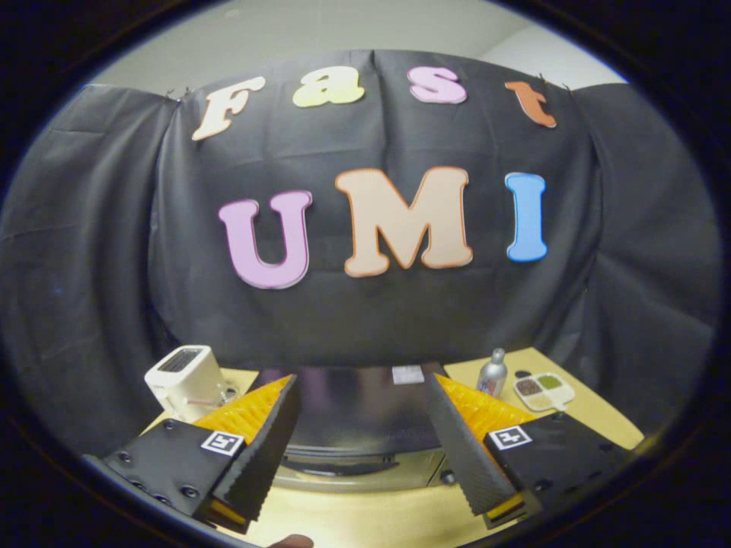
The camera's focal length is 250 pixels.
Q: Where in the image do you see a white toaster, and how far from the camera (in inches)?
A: (184, 379), 13.9 inches
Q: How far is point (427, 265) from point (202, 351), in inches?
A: 25.1 inches
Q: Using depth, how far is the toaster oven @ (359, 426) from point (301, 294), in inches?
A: 18.5 inches
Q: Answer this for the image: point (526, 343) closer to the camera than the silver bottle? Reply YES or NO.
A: NO
